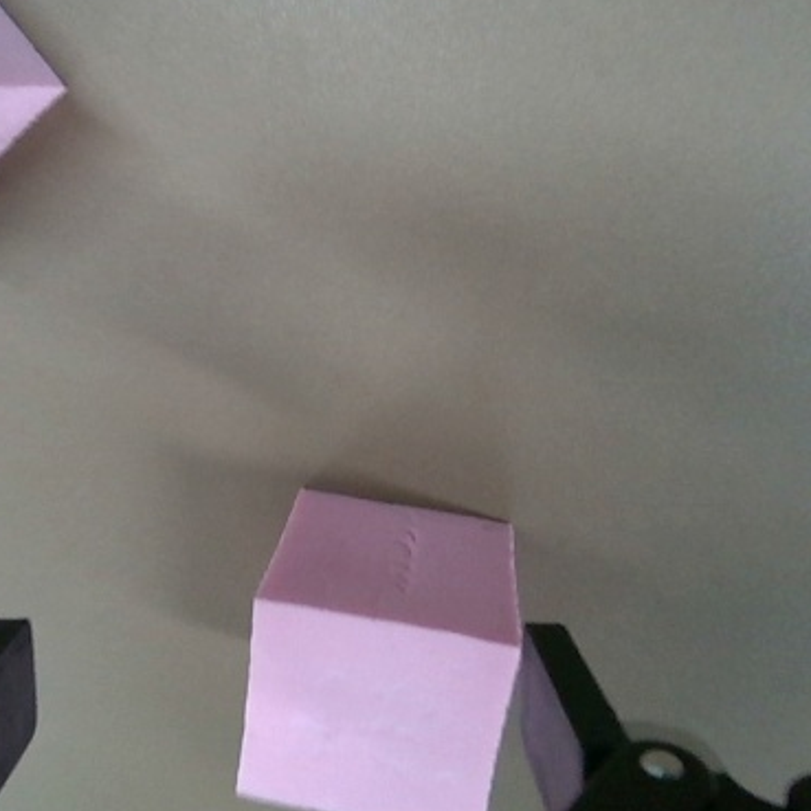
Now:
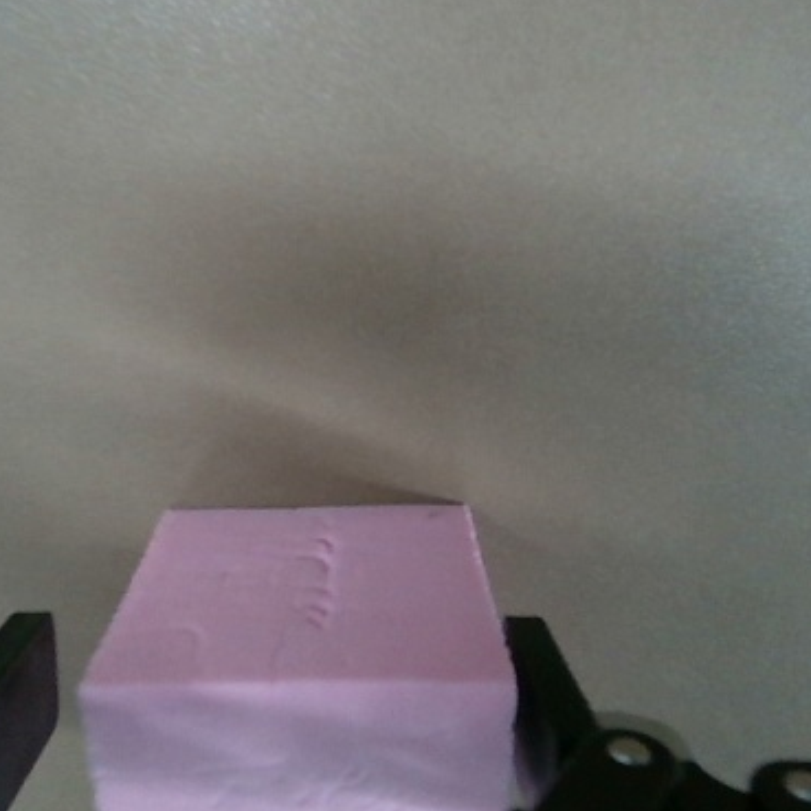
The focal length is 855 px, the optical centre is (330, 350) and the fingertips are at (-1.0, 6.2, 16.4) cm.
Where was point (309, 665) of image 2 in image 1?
[396, 613]
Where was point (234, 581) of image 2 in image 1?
[349, 548]
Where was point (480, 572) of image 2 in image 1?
[511, 573]
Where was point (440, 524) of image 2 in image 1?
[490, 535]
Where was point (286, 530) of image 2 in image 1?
[385, 519]
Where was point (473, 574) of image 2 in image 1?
[507, 574]
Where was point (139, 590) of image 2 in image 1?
[288, 549]
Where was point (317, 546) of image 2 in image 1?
[405, 535]
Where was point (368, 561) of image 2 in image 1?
[438, 552]
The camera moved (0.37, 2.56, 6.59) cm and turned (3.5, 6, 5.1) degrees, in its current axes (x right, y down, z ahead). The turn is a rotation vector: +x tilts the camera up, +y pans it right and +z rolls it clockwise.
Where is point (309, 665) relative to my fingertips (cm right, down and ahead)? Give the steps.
Same point in image 1: (396, 613)
Lens distortion: small
Without the rotation = (396, 613) rotated by (-3.5, -6, -5.1) degrees = (333, 667)
Shift in x = 333 − 309 = 24 px
Pixels from centre = 333 − 330 = 3 px
Depth = (focal length × move right − pixels from centre × move ahead) / shift = (855 × 0.37 − 3 × 6.59) / 24 = (316.35 − 19.77) / 24 = 296.58 / 24 = 12.4 cm
Right of the camera = (x − centre x) × depth / focal length = (309 − 330) × 12.4 / 855 = -0.3 cm
Down from the camera = (y − centre y) × depth / focal length = (665 − 350) × 12.4 / 855 = 4.6 cm
Offset = (right, down, depth) − fingertips = (-0.3, 4.6, 12.4) − (-1.0, 6.2, 16.4) = (0.7, -1.6, -4.0) cm
If I closed now, would that point be between the fingertips? no
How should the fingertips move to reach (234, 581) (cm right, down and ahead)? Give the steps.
Same point in image 1: (349, 548)
Lens distortion: small
Without the rotation = (349, 548) rotated by (-3.5, -6, -5.1) degrees = (279, 606)
Shift in x = 279 − 234 = 45 px
Pixels from centre = 279 − 330 = -51 px
Depth = (focal length × move right − pixels from centre × move ahead) / shift = (855 × 0.37 − (-51) × 6.59) / 45 = (316.35 − (-336.09)) / 45 = 652.44 / 45 = 14.5 cm
Right of the camera = (x − centre x) × depth / focal length = (234 − 330) × 14.5 / 855 = -1.6 cm
Down from the camera = (y − centre y) × depth / focal length = (581 − 350) × 14.5 / 855 = 3.9 cm
Offset = (right, down, depth) − fingertips = (-1.6, 3.9, 14.5) − (-1.0, 6.2, 16.4) = (-0.6, -2.3, -1.9) cm
If I closed now, would that point be between the fingertips? no
